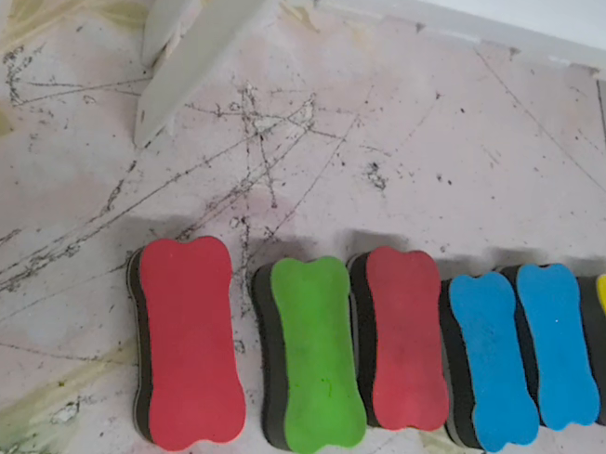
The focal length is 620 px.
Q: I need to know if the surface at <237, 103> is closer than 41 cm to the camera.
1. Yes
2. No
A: 1
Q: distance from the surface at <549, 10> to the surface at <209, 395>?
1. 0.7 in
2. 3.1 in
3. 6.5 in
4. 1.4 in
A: 3
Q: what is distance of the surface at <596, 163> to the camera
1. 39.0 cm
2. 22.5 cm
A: 1
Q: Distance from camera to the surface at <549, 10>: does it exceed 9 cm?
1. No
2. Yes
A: 2
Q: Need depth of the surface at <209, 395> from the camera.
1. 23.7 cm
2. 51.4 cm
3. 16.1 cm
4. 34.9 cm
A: 1
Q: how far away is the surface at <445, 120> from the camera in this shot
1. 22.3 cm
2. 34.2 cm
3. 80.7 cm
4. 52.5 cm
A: 2
